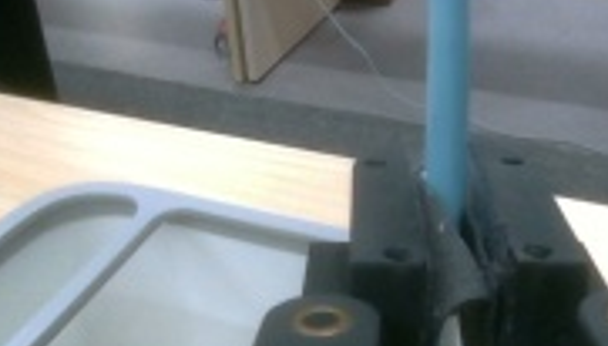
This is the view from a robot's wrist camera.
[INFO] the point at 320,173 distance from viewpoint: 16.2in.
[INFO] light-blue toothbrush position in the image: 441,55
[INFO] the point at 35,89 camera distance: 58.3in.
